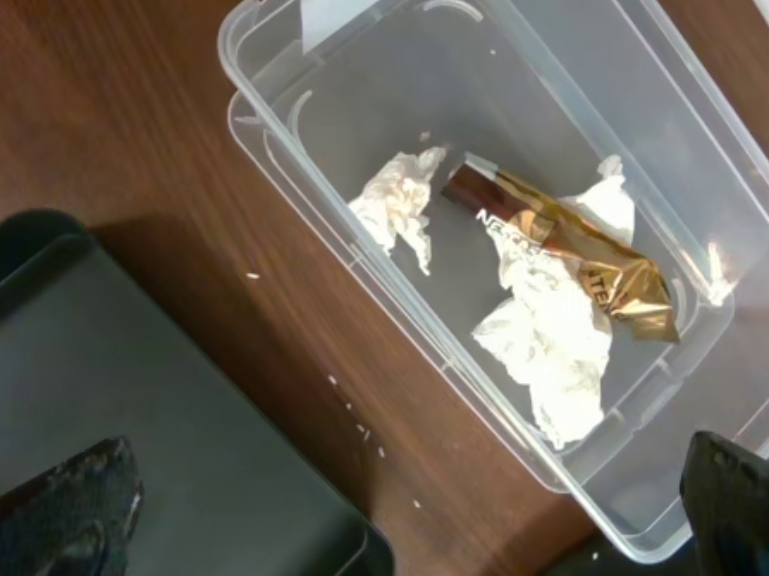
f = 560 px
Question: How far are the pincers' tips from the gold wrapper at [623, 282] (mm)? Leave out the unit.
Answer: 267

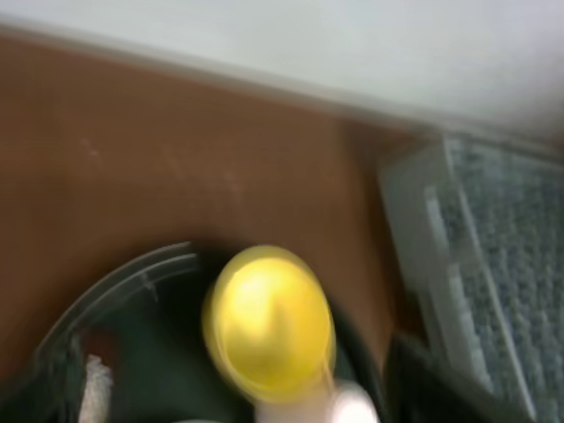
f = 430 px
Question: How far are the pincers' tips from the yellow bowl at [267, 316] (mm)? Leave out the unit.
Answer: 337

